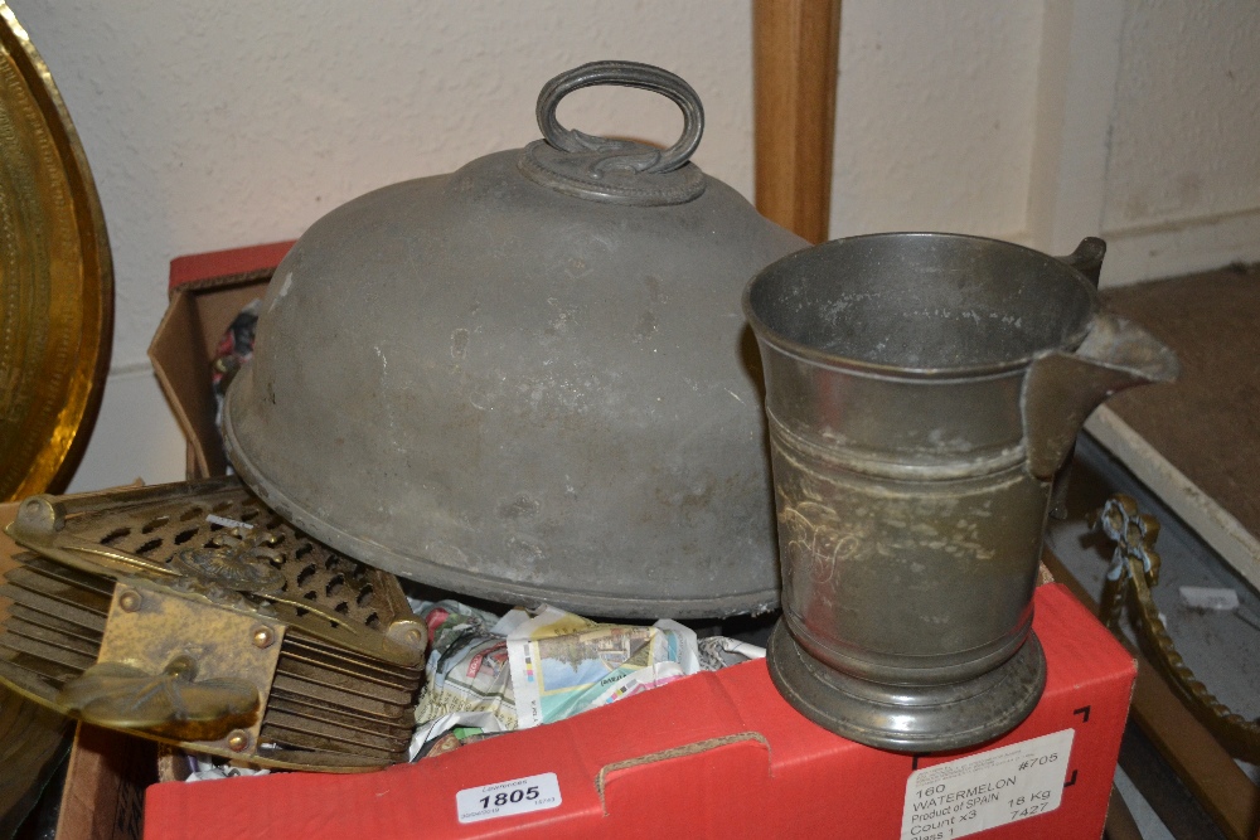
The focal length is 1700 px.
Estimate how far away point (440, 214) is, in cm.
80.4
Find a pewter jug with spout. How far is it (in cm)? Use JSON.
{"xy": [926, 471], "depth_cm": 64.0}
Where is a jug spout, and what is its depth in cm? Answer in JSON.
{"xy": [1085, 385], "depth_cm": 62.2}
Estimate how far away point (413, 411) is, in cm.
75.3
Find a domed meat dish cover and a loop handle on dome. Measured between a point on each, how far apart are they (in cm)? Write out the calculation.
Domed meat dish cover: pixel (527, 374), depth ≈ 74.1 cm
Loop handle on dome: pixel (623, 79), depth ≈ 79.7 cm
Offset across the image ≈ 14.6 cm
Depth offset = 79.7 - 74.1 = 5.6 cm
Distance = sqrt(offset across the image^2 + depth offset^2) = sqrt(14.6^2 + 5.6^2) = 15.6 cm
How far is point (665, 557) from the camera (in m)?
0.761
